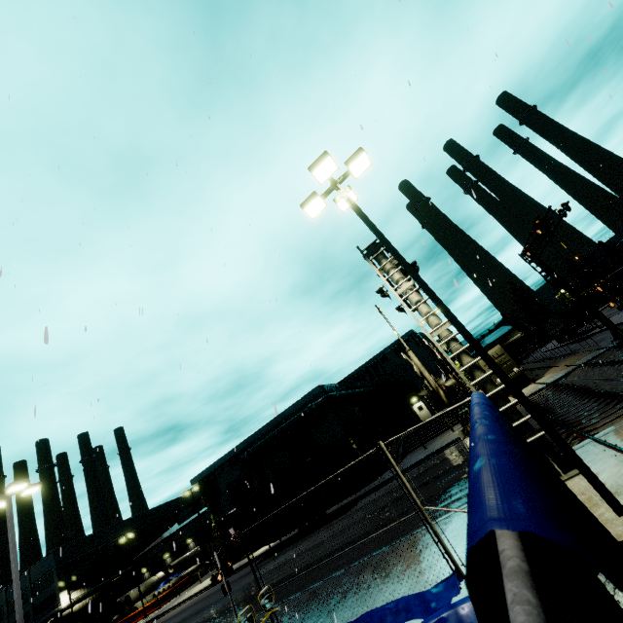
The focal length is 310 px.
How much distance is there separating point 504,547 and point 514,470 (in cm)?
30

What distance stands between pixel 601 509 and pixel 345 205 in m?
9.70

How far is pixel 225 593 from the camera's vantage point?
13.2m

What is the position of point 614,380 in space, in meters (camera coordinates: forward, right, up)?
(14.55, 14.16, -3.20)

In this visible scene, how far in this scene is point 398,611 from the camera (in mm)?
6691

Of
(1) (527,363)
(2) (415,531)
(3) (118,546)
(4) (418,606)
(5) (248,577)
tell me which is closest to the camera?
(4) (418,606)

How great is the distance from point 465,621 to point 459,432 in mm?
6125

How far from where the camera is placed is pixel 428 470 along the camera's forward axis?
20.8 metres

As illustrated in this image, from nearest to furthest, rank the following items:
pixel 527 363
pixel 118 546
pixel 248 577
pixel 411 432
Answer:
pixel 248 577
pixel 411 432
pixel 527 363
pixel 118 546

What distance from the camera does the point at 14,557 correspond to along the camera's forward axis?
1368 centimetres

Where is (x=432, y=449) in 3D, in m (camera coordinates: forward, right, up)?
(26.41, 10.27, -11.68)

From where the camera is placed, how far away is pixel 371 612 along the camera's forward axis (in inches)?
277

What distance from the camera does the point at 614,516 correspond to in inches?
222

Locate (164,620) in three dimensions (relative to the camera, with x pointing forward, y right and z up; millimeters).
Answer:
(29359, -13808, -29130)

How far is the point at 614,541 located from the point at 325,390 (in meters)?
32.7

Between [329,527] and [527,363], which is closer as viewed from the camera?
[329,527]

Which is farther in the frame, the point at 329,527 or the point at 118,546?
the point at 118,546

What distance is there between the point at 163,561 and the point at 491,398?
215 ft

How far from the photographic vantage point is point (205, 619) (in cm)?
1931

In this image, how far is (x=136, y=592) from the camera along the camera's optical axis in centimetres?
4538

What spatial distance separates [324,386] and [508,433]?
34656 mm

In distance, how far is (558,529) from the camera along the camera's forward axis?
0.48 meters
